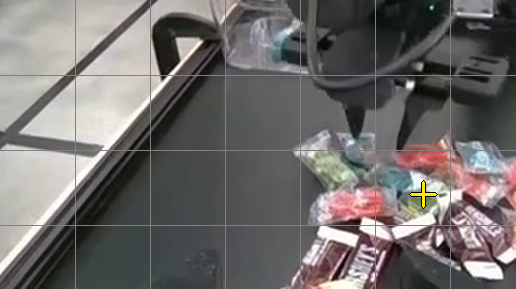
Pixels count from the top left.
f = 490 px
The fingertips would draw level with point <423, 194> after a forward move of 11.0 inches.
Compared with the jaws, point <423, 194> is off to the right.
